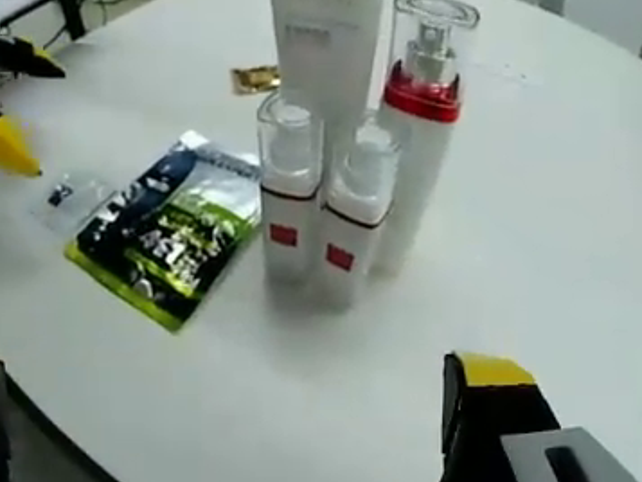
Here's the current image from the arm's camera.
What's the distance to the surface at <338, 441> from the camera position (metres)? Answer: Roughly 0.188 metres from the viewpoint.
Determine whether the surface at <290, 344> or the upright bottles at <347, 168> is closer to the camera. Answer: It's the upright bottles at <347, 168>.
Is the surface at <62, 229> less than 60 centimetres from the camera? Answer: Yes
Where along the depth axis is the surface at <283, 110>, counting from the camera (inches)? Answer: I'd estimate 6.2 inches.
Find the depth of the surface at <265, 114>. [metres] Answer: Looks like 0.158 metres.
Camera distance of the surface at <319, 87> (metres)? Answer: I'd estimate 0.181 metres.
